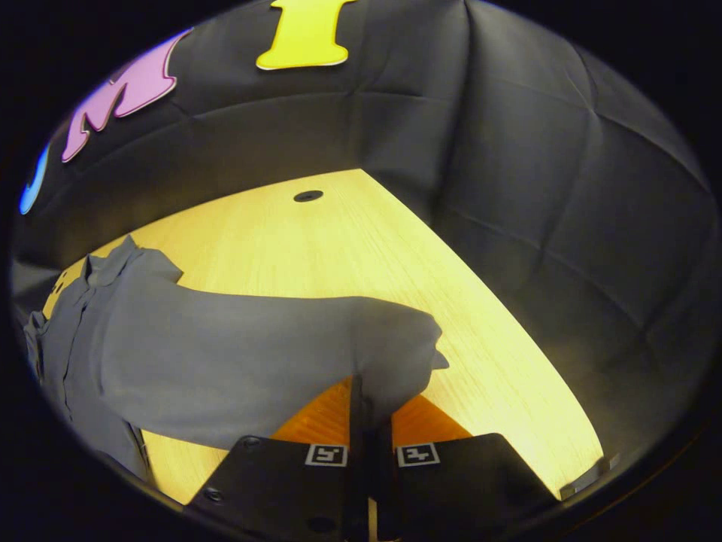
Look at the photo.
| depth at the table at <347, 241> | 26 cm |
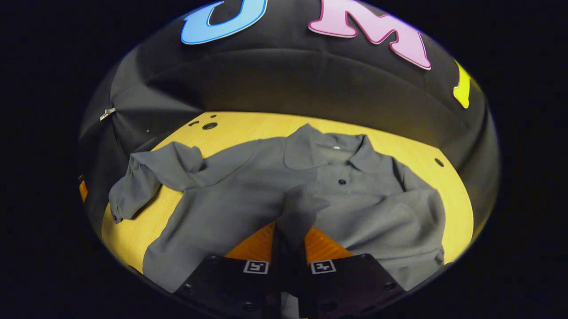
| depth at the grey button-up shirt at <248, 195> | 20 cm |
